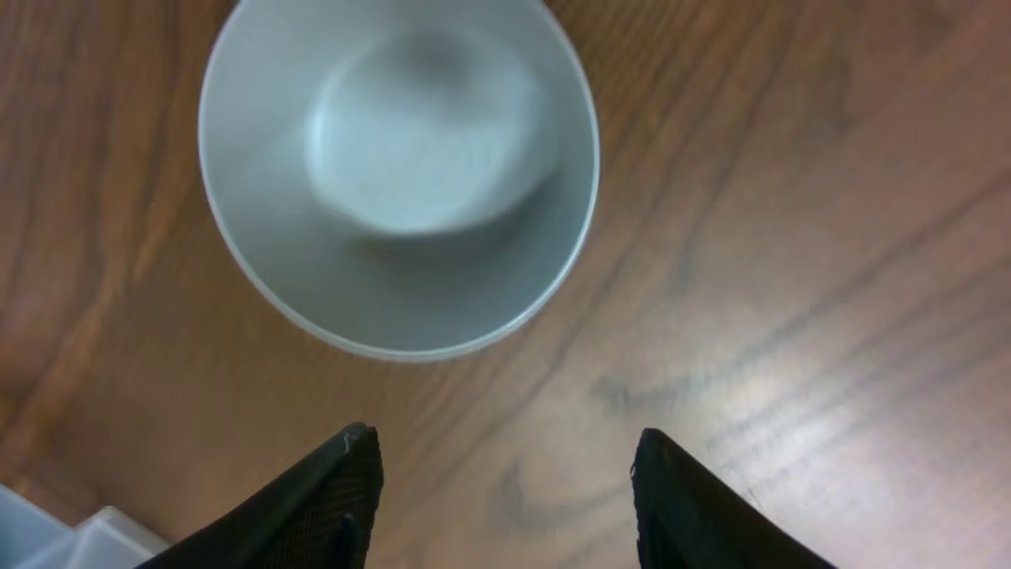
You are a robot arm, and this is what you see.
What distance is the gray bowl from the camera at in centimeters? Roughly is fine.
19 cm.
